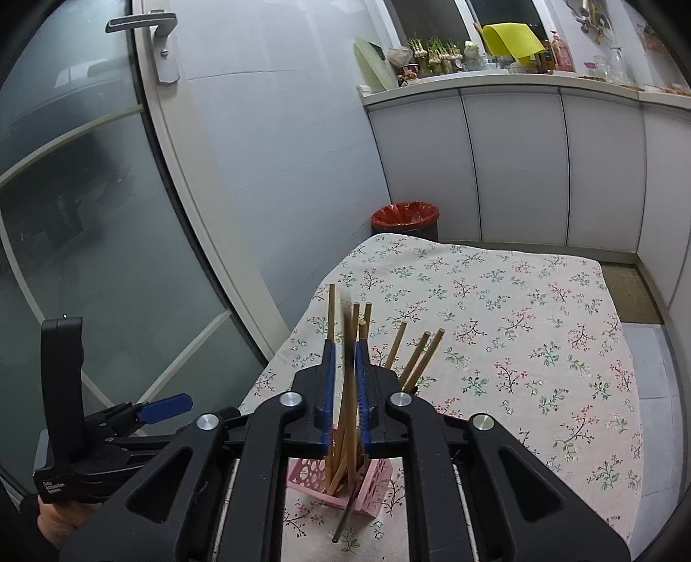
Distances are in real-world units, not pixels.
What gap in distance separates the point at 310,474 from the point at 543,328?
15.48 inches

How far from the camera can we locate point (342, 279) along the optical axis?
0.587 meters

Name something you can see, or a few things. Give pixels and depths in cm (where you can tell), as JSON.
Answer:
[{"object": "blurred chopstick", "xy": [348, 342], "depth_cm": 12.7}, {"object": "red-lined bin", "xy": [405, 215], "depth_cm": 103.9}, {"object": "dark thin rod", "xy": [346, 515]}, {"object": "glass door", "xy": [86, 216]}, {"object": "holder", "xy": [310, 474], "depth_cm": 21.7}]

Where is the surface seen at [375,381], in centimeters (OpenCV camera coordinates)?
(1.1, 3.6, 9.3)

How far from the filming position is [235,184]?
0.524m

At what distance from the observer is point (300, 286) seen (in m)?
0.730

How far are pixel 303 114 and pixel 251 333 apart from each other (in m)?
0.626

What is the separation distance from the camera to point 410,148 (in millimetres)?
964

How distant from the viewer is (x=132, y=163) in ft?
0.823

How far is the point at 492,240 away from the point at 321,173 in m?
0.757

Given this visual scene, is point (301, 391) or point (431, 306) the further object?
point (431, 306)

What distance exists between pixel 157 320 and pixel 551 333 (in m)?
0.598

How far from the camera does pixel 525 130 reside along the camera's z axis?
26.71 inches

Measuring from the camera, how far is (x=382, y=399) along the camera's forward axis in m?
0.083

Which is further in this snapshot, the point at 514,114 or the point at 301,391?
the point at 514,114

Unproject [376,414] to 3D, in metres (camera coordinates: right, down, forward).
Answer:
(0.010, 0.041, 0.076)

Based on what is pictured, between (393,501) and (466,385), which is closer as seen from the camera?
(393,501)

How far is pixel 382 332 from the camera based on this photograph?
1.494 ft
